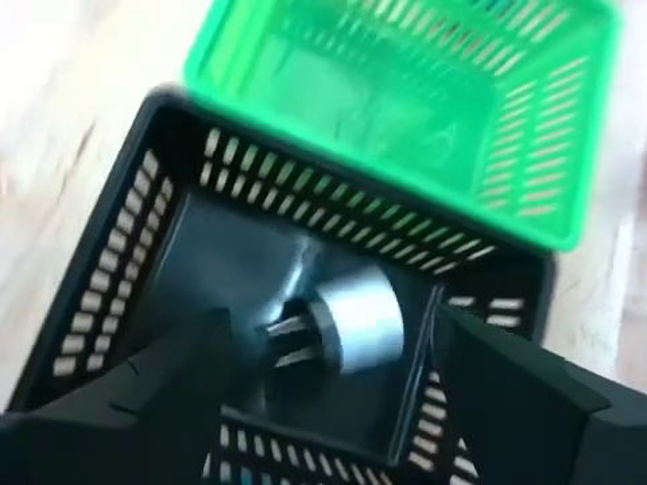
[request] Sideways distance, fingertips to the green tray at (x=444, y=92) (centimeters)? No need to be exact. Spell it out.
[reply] Right seven centimetres
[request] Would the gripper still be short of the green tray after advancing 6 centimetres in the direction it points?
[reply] Yes
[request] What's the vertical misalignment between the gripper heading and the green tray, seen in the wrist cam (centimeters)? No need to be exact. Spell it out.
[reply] Up five centimetres
